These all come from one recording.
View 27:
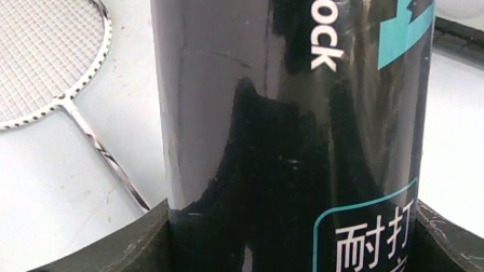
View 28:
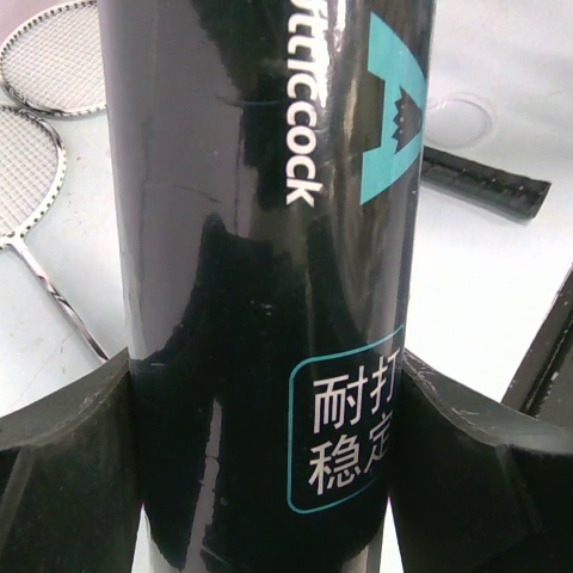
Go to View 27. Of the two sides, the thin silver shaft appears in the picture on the left.
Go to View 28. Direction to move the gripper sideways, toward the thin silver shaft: left.
